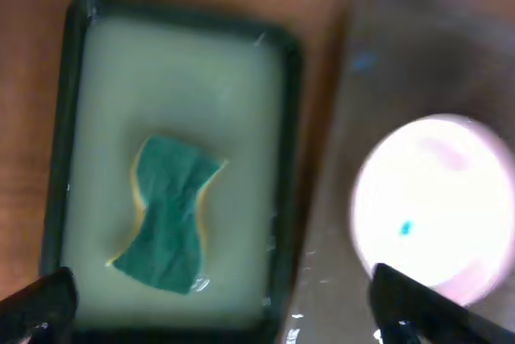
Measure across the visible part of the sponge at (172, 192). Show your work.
Real span ≈ 11.6 cm
Opposite edges: (151, 285), (184, 143)
Span in pixels = √((184 - 151)² + (285 - 143)²) = 146 px
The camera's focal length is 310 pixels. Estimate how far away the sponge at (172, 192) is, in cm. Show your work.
Depth = focal length · real span / span in pixels = 310 · 11.6 / 146 = 24.6 cm
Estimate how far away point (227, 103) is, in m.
0.281
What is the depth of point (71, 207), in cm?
25.2
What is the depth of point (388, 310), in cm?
8.5
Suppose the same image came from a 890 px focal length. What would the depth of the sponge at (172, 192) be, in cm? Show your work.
Depth = focal length · real span / span in pixels = 890 · 11.6 / 146 = 70.7 cm
